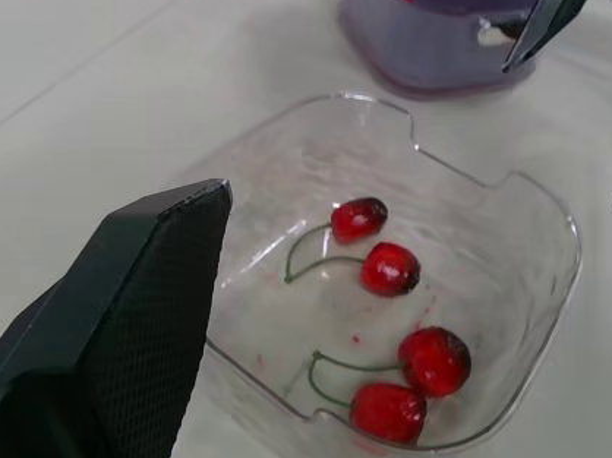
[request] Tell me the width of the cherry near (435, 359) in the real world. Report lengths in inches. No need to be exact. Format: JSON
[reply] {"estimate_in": 1}
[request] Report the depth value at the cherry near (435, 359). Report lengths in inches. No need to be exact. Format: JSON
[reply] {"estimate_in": 10}
